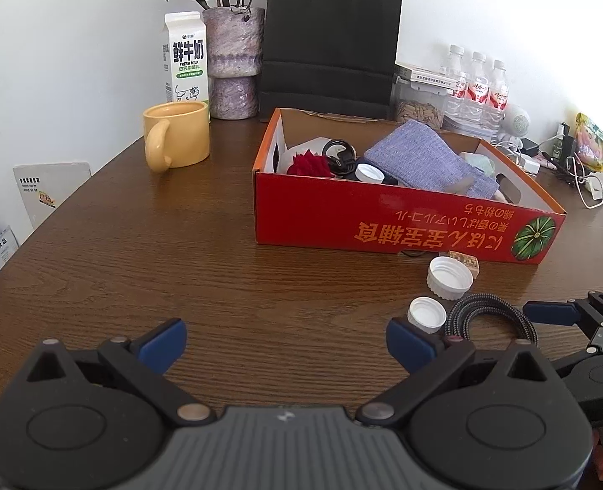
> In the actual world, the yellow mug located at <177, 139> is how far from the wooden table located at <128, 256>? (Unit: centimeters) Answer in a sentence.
The yellow mug located at <177, 139> and the wooden table located at <128, 256> are 19.5 cm apart.
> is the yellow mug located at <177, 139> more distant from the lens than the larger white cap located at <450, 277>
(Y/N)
Y.
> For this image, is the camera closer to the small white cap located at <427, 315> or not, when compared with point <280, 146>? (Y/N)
Y.
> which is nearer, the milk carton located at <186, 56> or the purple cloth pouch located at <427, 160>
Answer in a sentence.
Looking at the milk carton located at <186, 56> and the purple cloth pouch located at <427, 160>, the camera sits closer to the purple cloth pouch.
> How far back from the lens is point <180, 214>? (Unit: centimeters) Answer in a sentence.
Looking through the camera, point <180, 214> is about 31.3 cm away.
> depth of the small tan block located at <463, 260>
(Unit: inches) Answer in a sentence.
The camera is separated from the small tan block located at <463, 260> by 10.5 in.
